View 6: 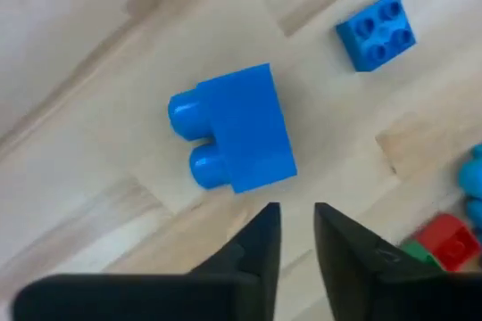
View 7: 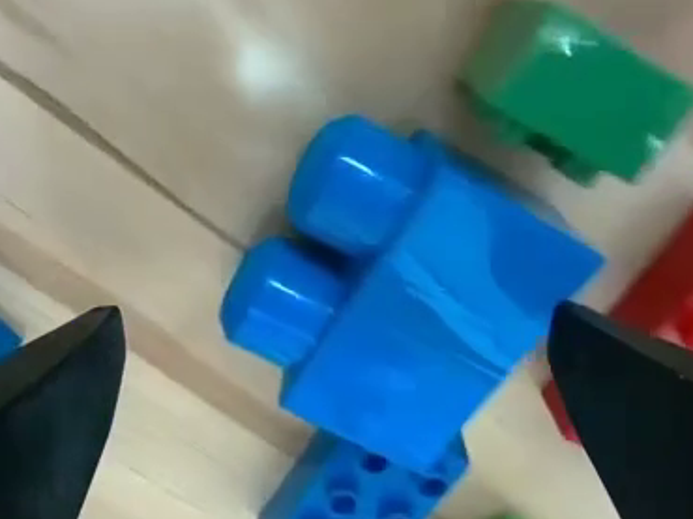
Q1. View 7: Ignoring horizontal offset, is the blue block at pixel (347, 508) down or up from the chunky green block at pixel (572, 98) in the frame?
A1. down

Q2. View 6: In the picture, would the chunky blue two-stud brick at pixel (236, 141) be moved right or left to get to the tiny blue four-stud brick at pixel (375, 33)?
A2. right

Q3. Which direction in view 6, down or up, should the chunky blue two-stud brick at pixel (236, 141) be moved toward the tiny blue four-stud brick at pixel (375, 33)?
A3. up

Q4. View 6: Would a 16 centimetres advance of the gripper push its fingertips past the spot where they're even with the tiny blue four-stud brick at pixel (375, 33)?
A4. yes

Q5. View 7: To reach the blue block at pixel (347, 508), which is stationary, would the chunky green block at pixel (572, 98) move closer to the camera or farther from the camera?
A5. farther

